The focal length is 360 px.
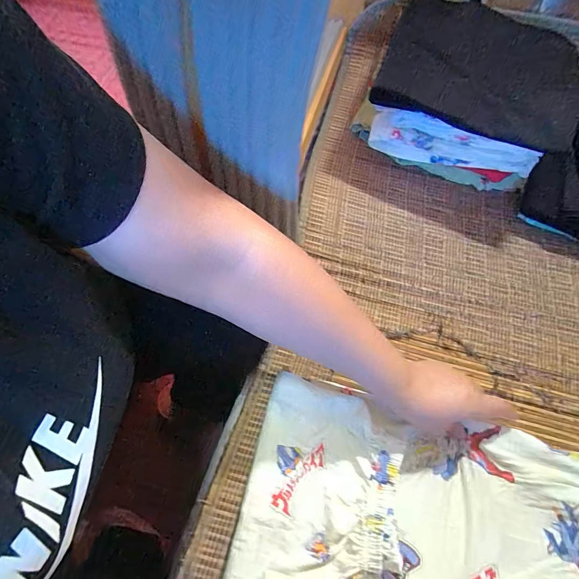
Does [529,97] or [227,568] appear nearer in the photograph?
[227,568]

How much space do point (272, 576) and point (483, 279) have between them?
0.41m

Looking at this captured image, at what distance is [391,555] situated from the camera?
12.75 inches

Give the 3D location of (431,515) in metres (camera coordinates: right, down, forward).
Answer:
(0.144, 0.229, 0.363)

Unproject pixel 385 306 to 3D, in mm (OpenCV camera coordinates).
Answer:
(119, 21, 445)

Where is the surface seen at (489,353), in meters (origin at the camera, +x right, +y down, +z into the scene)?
(0.240, 0.076, 0.430)

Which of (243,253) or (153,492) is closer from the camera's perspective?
(243,253)

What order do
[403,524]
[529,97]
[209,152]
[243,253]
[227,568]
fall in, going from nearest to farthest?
[243,253] → [209,152] → [227,568] → [403,524] → [529,97]

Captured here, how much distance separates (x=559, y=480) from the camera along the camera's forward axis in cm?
36.7

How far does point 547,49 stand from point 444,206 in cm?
25.5

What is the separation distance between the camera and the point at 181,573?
320mm

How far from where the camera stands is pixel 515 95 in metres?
0.55

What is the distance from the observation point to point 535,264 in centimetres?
47.9

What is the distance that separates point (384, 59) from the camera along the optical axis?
1.877 ft

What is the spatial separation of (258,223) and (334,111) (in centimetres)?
42.6

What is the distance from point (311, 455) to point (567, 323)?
35.6 centimetres

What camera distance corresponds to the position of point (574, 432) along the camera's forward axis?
39.5 centimetres

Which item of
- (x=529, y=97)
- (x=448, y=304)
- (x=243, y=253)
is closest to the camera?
(x=243, y=253)

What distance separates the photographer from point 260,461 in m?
0.36

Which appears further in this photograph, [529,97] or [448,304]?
[529,97]

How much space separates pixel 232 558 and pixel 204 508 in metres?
0.05

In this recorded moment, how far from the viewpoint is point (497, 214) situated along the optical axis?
1.645 feet

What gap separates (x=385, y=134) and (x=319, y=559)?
490mm
